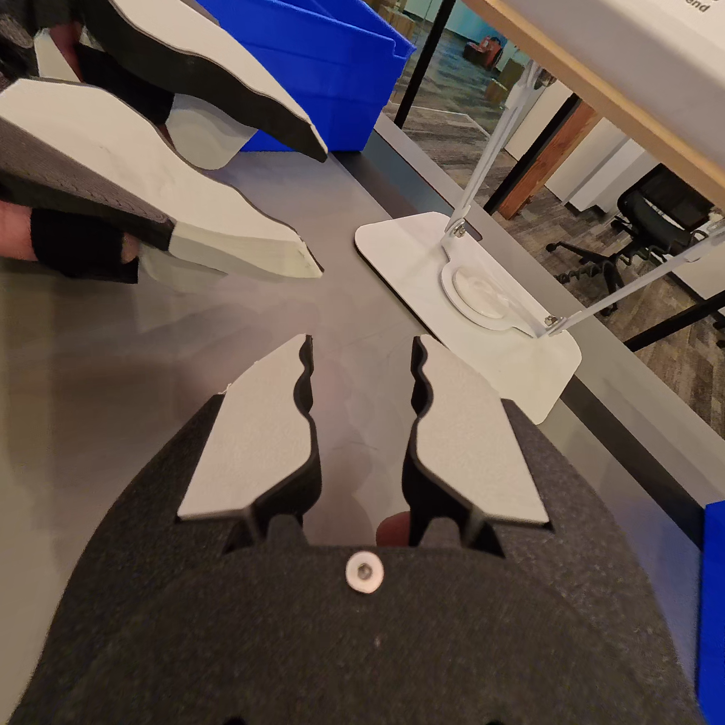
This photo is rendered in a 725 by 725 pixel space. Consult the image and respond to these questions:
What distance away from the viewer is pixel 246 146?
27.6cm

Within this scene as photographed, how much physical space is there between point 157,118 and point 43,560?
18.0cm

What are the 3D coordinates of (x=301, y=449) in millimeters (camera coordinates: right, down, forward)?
(-15, 21, 74)

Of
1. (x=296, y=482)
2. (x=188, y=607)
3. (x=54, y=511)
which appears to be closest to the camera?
(x=188, y=607)

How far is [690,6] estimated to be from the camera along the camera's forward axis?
14.2cm

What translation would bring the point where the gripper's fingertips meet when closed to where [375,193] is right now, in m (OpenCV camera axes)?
(0.014, -0.174, 0.189)

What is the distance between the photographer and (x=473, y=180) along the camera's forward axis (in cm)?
25.8

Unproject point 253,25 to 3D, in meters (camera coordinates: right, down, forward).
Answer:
(-0.072, -0.225, 0.203)

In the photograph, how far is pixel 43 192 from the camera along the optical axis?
74 millimetres

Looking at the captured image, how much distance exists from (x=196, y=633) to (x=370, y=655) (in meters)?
0.024

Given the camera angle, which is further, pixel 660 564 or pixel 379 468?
pixel 660 564

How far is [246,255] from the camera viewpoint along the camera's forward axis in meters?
0.105

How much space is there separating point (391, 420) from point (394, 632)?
0.149 meters

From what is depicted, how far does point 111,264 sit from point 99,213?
27 millimetres

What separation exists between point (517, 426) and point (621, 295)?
206 millimetres

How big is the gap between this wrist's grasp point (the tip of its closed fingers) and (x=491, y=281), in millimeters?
219

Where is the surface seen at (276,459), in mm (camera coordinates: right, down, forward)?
(-20, 23, 72)

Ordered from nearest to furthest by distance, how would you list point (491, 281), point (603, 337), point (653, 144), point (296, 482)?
point (296, 482)
point (653, 144)
point (491, 281)
point (603, 337)

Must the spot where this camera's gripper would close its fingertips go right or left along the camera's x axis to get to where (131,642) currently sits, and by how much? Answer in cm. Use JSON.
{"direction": "left", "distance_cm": 3.2}

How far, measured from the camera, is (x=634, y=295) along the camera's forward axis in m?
2.610

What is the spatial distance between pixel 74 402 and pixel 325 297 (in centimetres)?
15.0

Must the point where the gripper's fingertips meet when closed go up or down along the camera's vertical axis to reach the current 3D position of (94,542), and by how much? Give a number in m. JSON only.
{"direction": "down", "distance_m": 0.043}

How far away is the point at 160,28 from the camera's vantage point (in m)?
0.103

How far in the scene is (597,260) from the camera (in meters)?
2.180

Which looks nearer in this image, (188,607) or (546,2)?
(188,607)

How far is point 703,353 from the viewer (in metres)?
2.531

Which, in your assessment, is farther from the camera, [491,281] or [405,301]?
[491,281]
